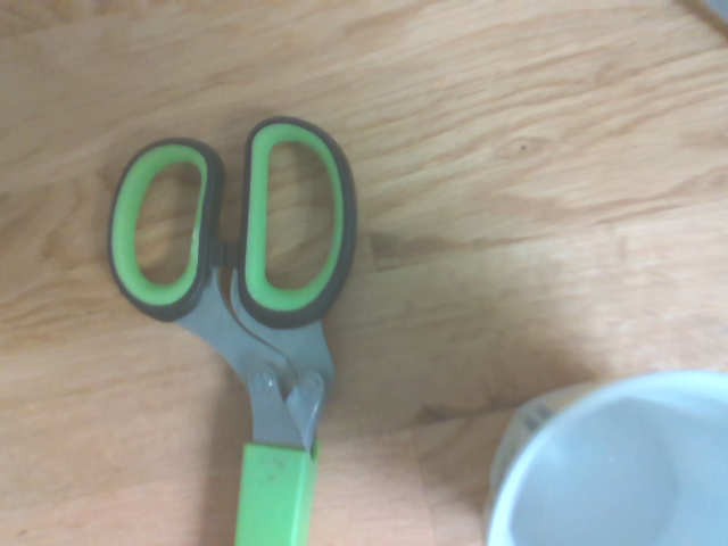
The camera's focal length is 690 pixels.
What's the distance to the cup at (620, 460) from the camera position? around 0.211 m
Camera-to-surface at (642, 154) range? around 0.216 m
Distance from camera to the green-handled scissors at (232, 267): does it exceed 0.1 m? yes
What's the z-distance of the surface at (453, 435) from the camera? around 0.216 m
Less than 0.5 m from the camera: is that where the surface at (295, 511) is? yes
